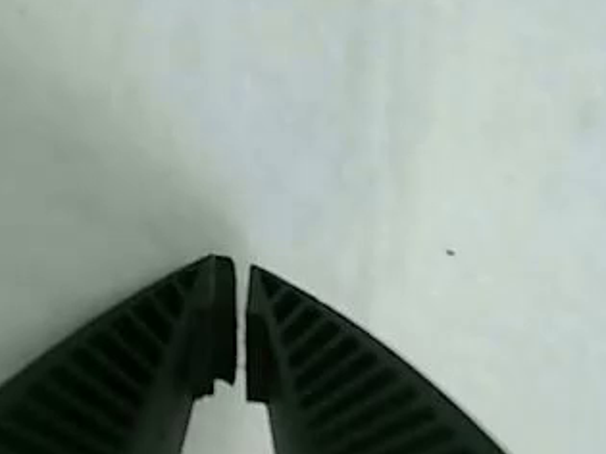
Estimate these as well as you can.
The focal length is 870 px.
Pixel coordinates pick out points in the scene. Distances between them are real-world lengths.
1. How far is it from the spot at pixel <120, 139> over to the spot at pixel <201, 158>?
about 0.5 in
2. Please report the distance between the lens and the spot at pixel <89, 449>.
about 3.6 in
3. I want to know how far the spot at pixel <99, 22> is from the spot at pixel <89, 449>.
about 2.2 in
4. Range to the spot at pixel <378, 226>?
about 5.1 in
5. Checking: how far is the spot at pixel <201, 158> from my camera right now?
about 4.8 in
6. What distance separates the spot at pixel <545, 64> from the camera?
about 5.1 in
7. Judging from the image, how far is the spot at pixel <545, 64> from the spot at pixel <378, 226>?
about 1.4 in
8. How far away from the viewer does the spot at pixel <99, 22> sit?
about 4.5 in
